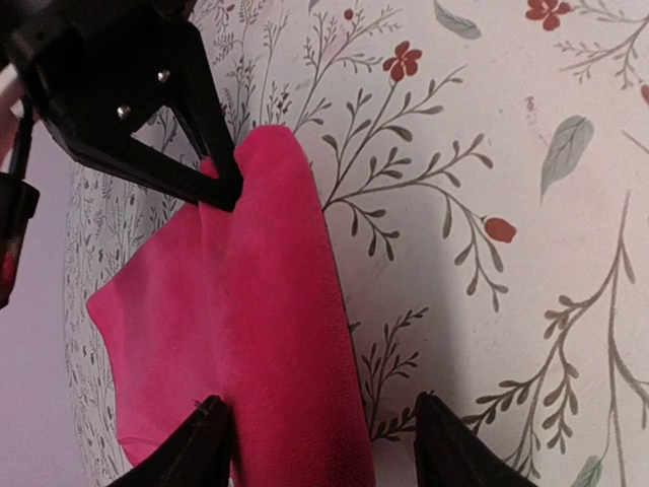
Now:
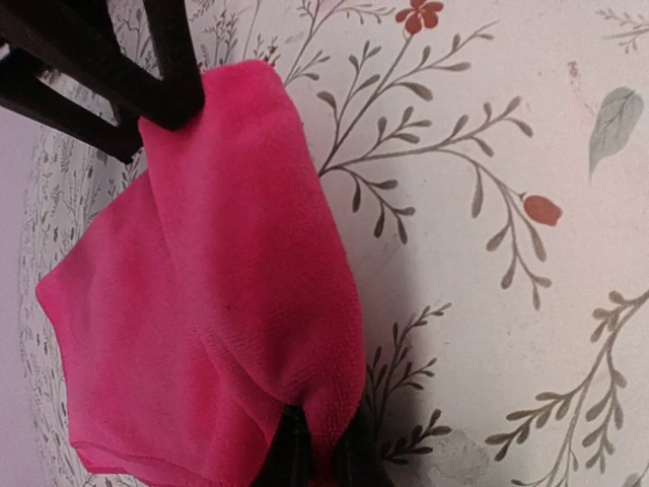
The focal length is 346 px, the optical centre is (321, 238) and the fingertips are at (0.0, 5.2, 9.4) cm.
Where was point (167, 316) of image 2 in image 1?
[209, 326]
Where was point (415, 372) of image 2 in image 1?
[402, 364]
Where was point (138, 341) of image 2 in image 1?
[184, 347]
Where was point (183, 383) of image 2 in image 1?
[221, 381]
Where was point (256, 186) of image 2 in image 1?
[273, 221]
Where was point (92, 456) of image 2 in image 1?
[138, 450]
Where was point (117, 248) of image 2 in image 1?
[164, 269]
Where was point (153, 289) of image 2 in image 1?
[197, 304]
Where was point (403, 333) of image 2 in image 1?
[392, 332]
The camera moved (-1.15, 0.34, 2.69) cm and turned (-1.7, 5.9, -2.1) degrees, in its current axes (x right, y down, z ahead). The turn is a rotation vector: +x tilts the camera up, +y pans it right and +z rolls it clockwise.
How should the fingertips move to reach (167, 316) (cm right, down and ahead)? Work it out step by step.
Same point in image 1: (209, 326)
Lens distortion: too large to triangulate
Depth by eye ≈ 12.3 cm
Right of the camera ≈ -6.0 cm
Down from the camera ≈ 3.0 cm
From the fingertips = (right, down, depth) - fingertips = (-6.0, 3.0, 12.3) - (0.0, 5.2, 9.4) = (-6.0, -2.2, 2.9) cm
If I closed now, would that point be between the fingertips? no
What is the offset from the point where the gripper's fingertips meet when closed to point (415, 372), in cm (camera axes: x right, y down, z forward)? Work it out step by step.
Same point in image 1: (402, 364)
Lens distortion: large, but it has little effect on this depth
With the camera's turn undone = (402, 364) rotated by (1.7, -5.9, 2.1) degrees = (360, 353)
Disparity in x = 360 - 415 = -55 px
Pixels from centre = 360 - 321 = 39 px
Depth = (focal length × move right - pixels from centre × move ahead) / disparity = (346 × (-1.15) - 39 × 2.69) / (-55) = (-397.9 - 104.91) / (-55) = -502.81 / (-55) = 9.1 cm
Right of the camera ≈ 2.7 cm
Down from the camera ≈ 3.8 cm
From the fingertips = (right, down, depth) - fingertips = (2.7, 3.8, 9.1) - (0.0, 5.2, 9.4) = (2.7, -1.4, -0.3) cm
If I closed now, would that point be between the fingertips? maybe
